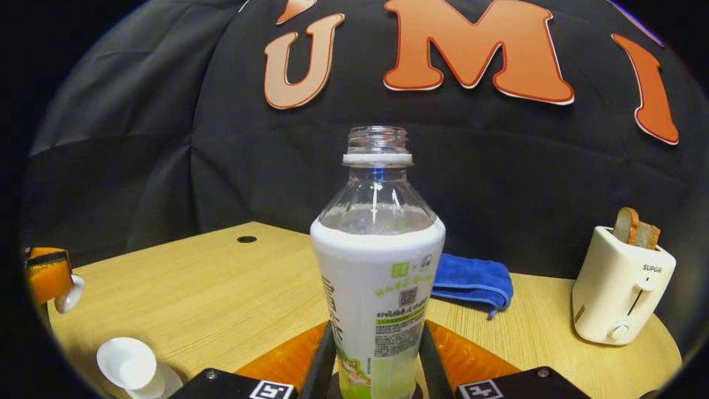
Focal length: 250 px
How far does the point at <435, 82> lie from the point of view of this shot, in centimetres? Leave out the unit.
33.9
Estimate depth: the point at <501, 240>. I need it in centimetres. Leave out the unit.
35.1
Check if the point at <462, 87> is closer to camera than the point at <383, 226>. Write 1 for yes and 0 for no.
0
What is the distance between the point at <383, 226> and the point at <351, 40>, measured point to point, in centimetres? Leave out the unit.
50.4
